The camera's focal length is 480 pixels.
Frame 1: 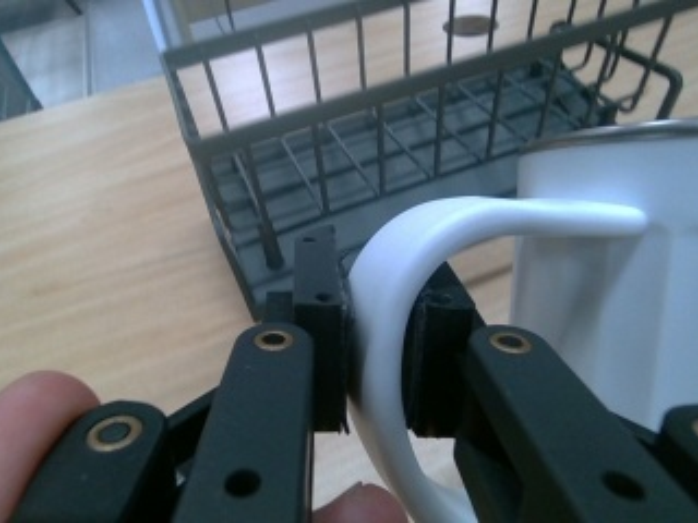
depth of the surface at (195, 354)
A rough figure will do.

223 mm

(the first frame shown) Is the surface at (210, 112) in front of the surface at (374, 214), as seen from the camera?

no

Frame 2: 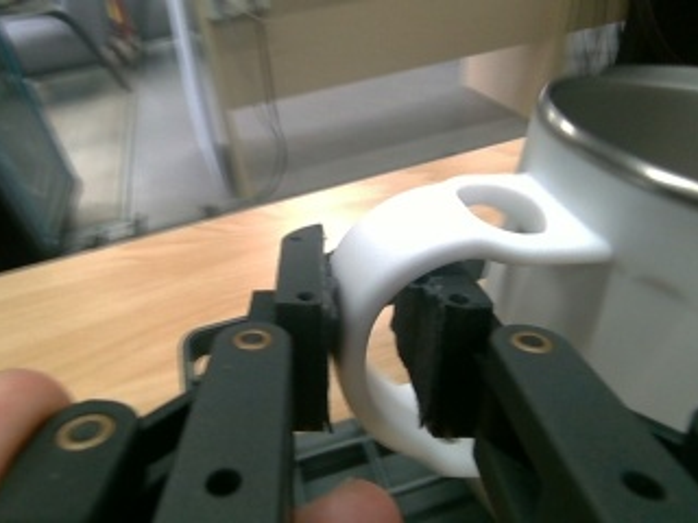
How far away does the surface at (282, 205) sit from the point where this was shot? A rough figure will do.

378 mm

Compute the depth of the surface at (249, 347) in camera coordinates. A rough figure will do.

69 mm

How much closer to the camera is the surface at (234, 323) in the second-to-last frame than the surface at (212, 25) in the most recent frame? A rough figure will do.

1041 mm

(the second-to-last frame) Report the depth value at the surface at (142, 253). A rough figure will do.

274 mm

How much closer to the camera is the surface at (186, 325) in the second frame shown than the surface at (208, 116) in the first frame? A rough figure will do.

97 mm

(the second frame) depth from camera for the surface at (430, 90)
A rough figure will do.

2206 mm

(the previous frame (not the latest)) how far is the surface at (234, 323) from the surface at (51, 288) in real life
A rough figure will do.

119 mm

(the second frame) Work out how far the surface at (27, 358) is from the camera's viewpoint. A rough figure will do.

271 mm

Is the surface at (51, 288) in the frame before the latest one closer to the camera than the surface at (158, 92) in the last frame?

yes

